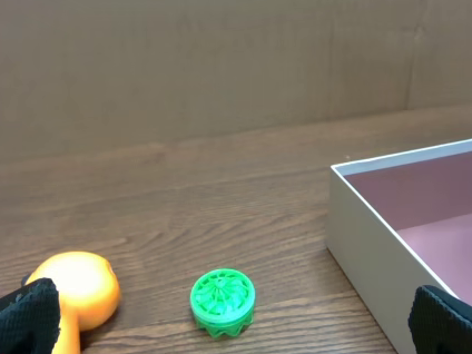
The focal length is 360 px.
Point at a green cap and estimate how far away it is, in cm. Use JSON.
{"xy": [222, 291], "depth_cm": 28.4}
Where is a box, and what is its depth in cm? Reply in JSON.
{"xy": [460, 217], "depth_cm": 37.3}
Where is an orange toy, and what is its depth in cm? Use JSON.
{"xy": [78, 269], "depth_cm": 27.1}
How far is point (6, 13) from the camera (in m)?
0.476
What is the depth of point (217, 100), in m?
0.581
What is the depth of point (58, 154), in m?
0.586
